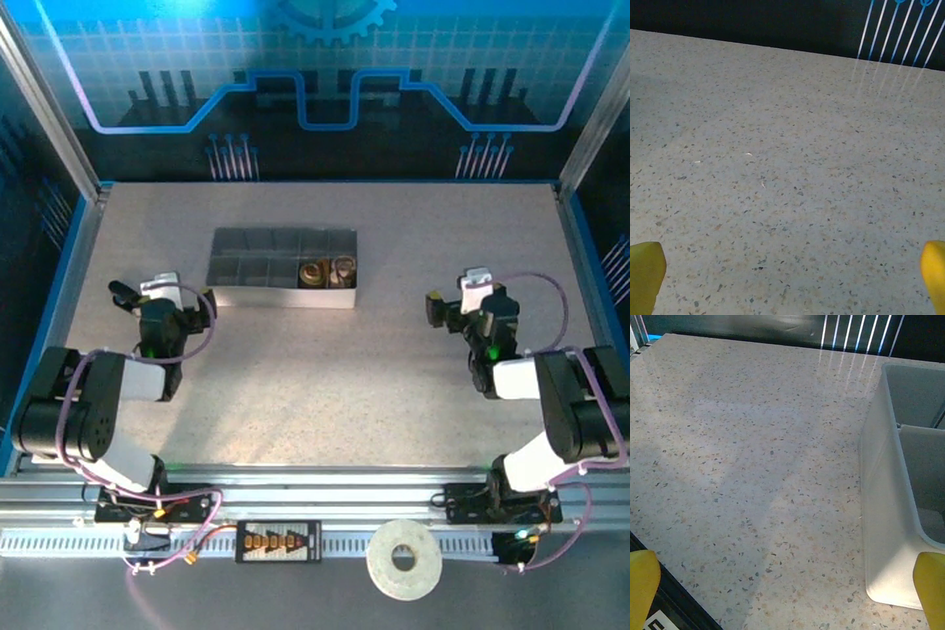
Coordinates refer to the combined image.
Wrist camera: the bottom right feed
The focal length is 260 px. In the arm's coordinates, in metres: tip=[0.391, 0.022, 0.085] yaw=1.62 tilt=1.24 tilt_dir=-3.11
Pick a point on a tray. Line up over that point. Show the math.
Tray: pixel (885, 511)
Where the gripper would land: (776, 620)
Gap right in the picture ≈ 0.056 m
Gap up in the picture ≈ 0.042 m
Picture right, in the arm's axes = (cos(yaw), sin(yaw)) = (cos(1.62), sin(1.62)) = (-0.049, 0.999)
Picture up, in the arm's axes = (-sin(yaw), cos(yaw)) = (-0.999, -0.049)
Move = gap right · picture right + gap up · picture up = 0.056 · (-0.049, 0.999) + 0.042 · (-0.999, -0.049) = (-0.045, 0.054) m
Goal = tip + move = (0.391, 0.022) + (-0.045, 0.054) = (0.346, 0.076) m
Distance to move = √((-0.045)² + 0.054²) = 0.070 m
Lined up before moving (within 0.02 m)? 0.070 ≥ 0.02, so no
